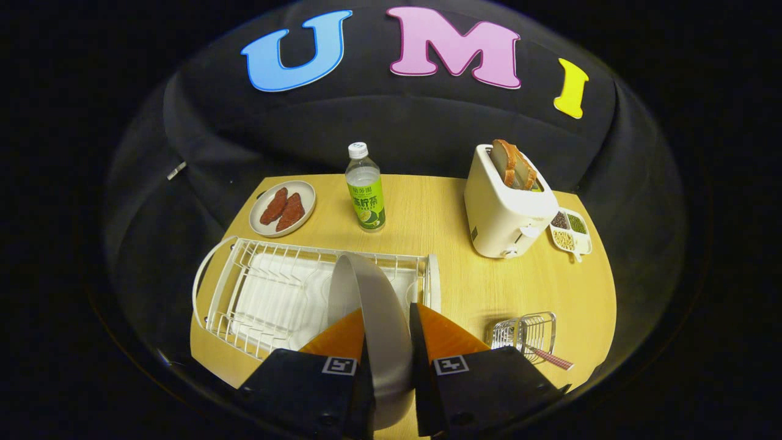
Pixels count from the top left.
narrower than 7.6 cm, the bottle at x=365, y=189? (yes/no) yes
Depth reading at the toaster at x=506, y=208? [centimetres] roughly 26.4 cm
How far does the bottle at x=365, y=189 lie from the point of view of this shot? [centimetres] roughly 32.3 cm
